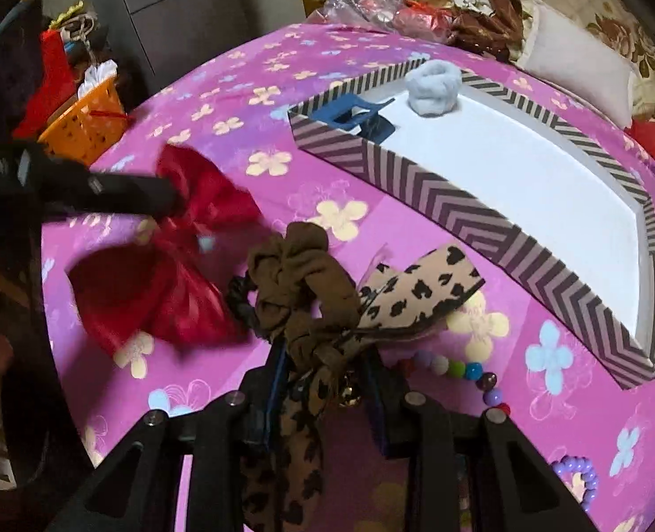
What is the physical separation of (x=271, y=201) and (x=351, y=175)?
0.062 metres

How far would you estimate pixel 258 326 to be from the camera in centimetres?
13.4

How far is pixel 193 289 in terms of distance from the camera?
4.32 inches

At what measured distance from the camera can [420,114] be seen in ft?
0.757

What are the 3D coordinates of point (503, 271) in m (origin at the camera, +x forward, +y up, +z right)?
(0.140, -0.002, 0.106)

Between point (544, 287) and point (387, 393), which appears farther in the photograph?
point (544, 287)

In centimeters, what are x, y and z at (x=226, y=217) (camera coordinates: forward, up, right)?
(12.1, 2.3, -4.8)

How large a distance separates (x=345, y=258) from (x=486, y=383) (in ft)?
0.337

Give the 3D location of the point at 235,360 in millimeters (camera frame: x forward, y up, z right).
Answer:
(132, -50, -49)

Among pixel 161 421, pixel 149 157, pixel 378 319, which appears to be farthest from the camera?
pixel 149 157

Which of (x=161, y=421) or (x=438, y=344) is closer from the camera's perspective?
(x=161, y=421)

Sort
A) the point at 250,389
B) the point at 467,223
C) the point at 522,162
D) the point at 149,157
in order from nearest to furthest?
1. the point at 250,389
2. the point at 467,223
3. the point at 522,162
4. the point at 149,157

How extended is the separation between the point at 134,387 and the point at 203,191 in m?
0.127

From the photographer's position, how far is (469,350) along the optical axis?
0.120m

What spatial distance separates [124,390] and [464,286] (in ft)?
0.654

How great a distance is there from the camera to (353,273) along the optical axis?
0.151 meters

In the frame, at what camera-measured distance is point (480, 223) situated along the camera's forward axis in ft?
0.426

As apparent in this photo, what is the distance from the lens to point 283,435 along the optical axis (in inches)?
3.02

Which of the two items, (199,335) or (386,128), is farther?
(386,128)

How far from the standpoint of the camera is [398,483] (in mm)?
91

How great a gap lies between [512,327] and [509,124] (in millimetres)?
239

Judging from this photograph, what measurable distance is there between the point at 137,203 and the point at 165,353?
9.1 centimetres

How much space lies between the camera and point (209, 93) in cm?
35.8
